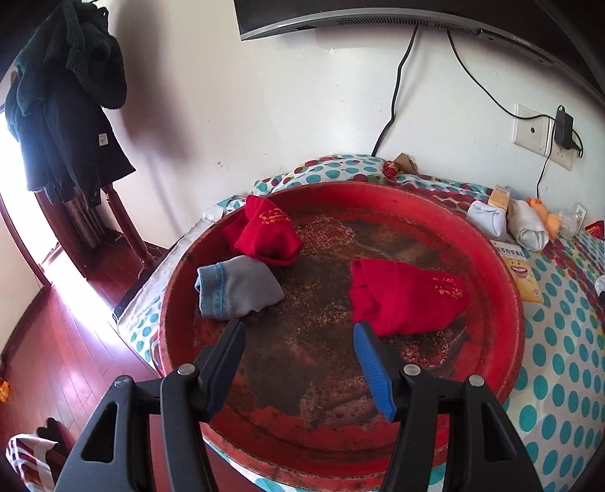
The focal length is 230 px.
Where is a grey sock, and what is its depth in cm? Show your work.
Pixel: (238, 286)
Edges: (229, 259), (245, 314)
Size in pixels = sqrt((245 - 229)^2 + (314 - 259)^2) = 57 px
Physical size: about 4.8 cm
Distance = focal length * physical size / size in pixels = 230 * 4.8 / 57 = 19.4 cm
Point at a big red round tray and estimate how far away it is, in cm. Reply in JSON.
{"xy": [299, 419], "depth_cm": 13.5}
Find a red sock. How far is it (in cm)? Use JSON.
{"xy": [400, 298], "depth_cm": 15.4}
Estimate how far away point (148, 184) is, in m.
0.909
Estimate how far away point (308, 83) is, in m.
0.392
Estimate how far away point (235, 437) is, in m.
0.106
